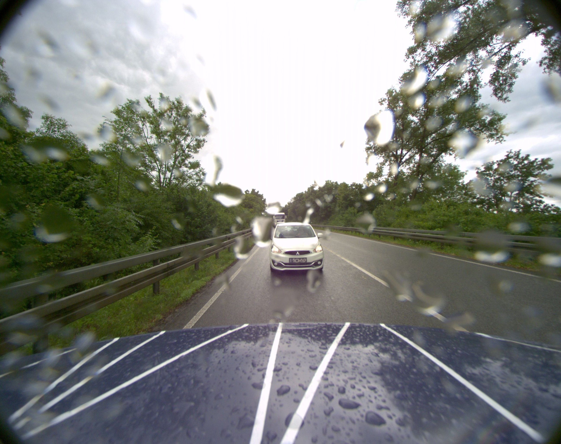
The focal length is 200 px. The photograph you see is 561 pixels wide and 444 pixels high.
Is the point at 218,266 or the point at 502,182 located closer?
the point at 218,266

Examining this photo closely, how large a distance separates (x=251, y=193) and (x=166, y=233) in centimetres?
5247

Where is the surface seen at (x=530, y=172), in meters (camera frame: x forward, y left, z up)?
(24.98, -31.58, 6.56)

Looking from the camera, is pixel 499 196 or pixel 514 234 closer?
pixel 514 234

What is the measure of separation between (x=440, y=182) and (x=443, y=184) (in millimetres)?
5489

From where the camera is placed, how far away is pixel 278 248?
19.3 ft

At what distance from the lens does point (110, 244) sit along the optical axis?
563 centimetres

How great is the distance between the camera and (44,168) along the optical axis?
5.92 meters

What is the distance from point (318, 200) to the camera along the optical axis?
43.0 meters

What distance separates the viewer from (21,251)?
3416 mm

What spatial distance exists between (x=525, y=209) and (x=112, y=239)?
39.8 meters

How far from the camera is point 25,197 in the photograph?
5438 millimetres

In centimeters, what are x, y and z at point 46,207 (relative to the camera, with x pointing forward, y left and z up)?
(507, 604, 43)

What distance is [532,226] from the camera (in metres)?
7.50

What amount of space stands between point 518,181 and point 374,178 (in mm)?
17584

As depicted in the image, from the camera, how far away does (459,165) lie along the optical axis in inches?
1195

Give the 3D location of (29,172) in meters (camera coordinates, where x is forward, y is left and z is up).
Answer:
(5.43, 6.94, 1.42)

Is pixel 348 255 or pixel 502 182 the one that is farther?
pixel 502 182

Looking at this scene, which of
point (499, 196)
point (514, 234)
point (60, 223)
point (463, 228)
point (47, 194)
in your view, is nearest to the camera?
point (60, 223)

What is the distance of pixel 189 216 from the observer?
1099 centimetres

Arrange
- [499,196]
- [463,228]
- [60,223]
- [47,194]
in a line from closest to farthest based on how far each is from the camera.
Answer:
[60,223], [47,194], [463,228], [499,196]

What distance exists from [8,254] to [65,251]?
1.30m

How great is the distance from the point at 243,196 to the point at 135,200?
44.7 metres
